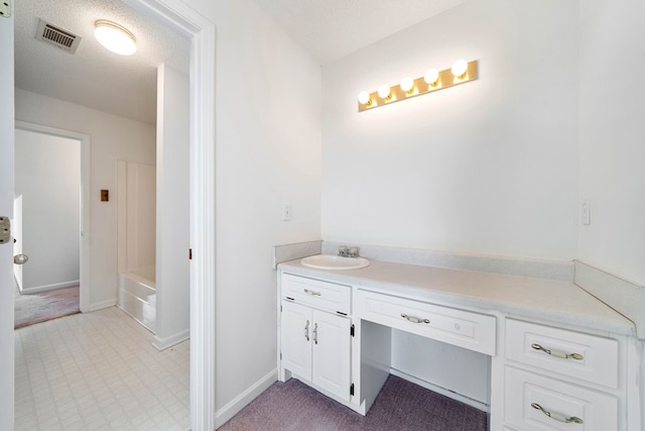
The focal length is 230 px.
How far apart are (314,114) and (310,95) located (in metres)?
0.15

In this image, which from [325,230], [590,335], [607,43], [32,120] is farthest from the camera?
[32,120]

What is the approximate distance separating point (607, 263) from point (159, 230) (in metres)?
2.79

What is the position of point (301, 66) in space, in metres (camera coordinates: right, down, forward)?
(-0.16, -1.17, 1.84)

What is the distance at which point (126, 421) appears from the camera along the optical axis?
4.23 ft

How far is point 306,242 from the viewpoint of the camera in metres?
1.84

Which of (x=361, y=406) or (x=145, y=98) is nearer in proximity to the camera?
(x=361, y=406)

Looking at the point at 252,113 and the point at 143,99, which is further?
the point at 143,99

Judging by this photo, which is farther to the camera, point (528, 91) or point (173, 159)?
point (173, 159)

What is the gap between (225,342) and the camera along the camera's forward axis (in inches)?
51.2

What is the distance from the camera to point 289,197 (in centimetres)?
175

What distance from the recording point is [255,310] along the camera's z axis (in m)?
1.47

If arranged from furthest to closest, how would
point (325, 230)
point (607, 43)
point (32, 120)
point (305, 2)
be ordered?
point (32, 120) → point (325, 230) → point (305, 2) → point (607, 43)

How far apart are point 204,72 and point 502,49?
1630 mm

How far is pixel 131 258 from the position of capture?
119 inches

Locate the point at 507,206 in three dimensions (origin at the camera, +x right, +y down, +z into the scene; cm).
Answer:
(103, -5, 130)

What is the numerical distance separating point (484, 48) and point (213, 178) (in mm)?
1708

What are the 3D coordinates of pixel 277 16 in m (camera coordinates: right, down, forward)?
(-0.30, -1.31, 1.55)

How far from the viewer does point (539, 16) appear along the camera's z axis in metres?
1.22

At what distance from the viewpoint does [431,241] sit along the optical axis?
5.00ft

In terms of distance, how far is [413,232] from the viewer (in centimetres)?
159

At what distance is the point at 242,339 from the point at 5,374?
0.88 metres

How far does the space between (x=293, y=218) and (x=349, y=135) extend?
2.64 feet
